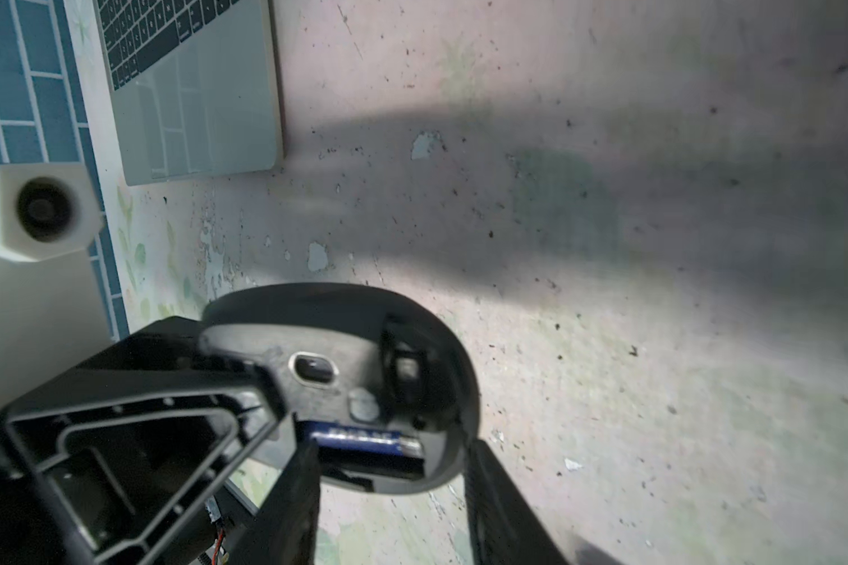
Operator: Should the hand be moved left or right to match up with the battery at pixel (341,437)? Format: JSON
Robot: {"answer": "left"}
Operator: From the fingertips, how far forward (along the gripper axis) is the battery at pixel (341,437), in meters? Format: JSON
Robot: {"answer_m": 0.008}
